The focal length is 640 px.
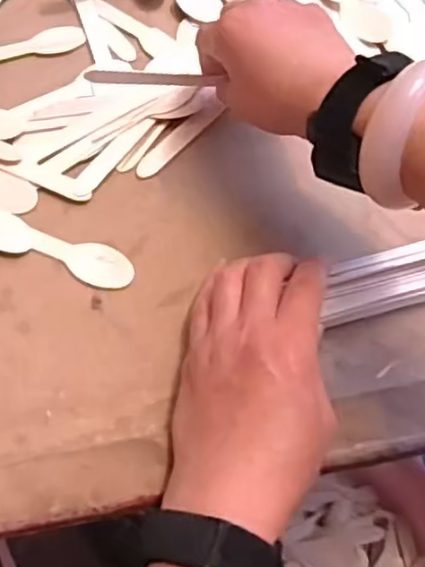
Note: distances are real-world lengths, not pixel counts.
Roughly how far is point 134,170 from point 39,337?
0.134 meters

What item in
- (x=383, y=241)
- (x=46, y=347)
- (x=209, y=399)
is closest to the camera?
(x=209, y=399)

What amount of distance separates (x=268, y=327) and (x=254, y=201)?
137 millimetres

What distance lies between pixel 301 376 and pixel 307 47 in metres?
0.179

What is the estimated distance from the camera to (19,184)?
0.439 metres

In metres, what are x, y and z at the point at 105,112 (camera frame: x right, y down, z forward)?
(-0.080, -0.128, 0.463)

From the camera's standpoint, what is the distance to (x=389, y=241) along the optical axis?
451 millimetres

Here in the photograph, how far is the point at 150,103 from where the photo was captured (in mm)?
466

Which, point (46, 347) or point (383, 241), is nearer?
point (46, 347)

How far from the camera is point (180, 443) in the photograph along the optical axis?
0.360 m

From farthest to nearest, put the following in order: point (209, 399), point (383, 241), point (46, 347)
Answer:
1. point (383, 241)
2. point (46, 347)
3. point (209, 399)

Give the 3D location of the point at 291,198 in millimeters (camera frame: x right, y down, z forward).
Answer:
(56, -62, 467)

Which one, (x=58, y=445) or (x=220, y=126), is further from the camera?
(x=220, y=126)

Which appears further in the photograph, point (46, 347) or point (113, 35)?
point (113, 35)

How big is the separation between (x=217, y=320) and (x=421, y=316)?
0.142m

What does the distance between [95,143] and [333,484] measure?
1.763ft

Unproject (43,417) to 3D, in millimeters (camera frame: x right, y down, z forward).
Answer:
(-102, 79, 390)

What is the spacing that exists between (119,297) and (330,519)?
1.635 ft

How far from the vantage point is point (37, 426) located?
388mm

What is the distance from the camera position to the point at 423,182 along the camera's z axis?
315 mm

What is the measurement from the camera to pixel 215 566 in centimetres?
29.5

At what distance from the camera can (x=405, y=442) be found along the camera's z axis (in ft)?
1.278

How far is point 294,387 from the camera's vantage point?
33.9 centimetres
